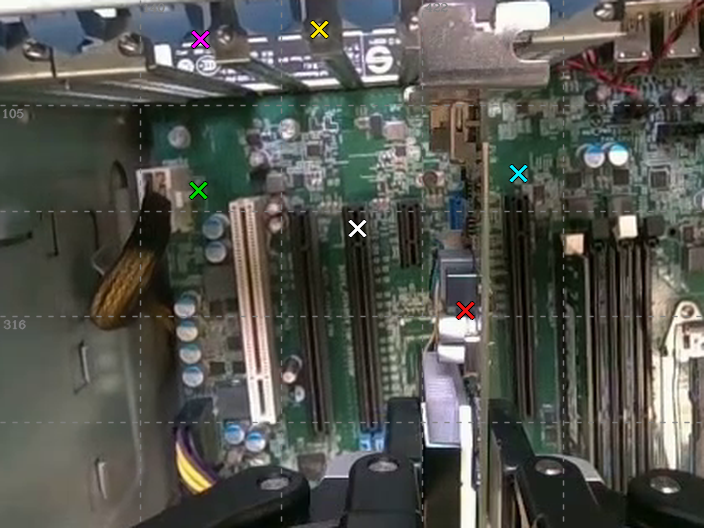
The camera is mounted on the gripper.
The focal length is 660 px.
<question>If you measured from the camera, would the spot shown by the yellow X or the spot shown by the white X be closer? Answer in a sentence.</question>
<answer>The spot shown by the yellow X is closest.</answer>
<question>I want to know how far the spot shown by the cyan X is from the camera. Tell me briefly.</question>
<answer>0.25 m from the camera.</answer>
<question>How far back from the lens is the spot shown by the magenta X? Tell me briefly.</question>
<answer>Roughly 0.14 m from the viewpoint.</answer>
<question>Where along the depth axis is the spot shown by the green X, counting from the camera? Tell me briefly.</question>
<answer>0.26 m or so.</answer>
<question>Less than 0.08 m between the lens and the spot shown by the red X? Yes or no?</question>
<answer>No</answer>
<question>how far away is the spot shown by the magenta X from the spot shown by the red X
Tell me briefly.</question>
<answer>Estimated: 0.08 m.</answer>
